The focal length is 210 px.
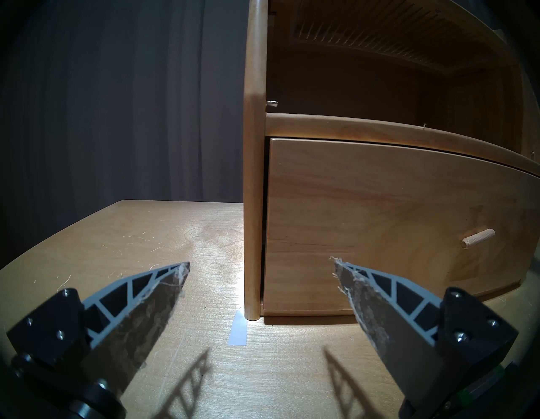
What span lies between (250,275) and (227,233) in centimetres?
19.6

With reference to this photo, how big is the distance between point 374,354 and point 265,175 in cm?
16.0

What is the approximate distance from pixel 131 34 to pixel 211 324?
125.7 cm

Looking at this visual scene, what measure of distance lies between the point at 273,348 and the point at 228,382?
0.043m

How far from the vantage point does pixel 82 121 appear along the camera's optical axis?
33.57 inches

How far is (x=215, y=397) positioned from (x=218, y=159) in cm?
91.5

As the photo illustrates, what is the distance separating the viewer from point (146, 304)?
69 millimetres

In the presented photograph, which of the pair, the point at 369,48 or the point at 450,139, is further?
the point at 369,48

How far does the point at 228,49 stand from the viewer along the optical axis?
825mm

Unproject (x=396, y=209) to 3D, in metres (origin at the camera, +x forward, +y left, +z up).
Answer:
(0.141, -0.094, -0.001)

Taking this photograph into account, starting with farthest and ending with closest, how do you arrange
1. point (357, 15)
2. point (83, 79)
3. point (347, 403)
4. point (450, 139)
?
point (83, 79)
point (357, 15)
point (450, 139)
point (347, 403)

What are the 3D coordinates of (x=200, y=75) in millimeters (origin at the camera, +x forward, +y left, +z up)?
(849, 296, 590)

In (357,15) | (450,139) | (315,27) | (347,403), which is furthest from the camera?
(315,27)

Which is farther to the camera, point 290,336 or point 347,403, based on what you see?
point 290,336

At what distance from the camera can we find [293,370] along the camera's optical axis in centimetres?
13.3

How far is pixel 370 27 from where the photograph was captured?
0.235 m

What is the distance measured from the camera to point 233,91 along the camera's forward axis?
0.871m

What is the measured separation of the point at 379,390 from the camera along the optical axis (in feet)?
0.368

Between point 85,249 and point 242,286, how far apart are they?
255 mm

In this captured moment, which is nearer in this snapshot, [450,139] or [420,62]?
[450,139]

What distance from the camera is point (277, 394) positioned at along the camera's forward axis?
0.381ft

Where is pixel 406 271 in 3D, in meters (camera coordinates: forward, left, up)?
(0.159, -0.117, -0.053)

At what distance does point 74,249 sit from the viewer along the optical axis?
0.267 m
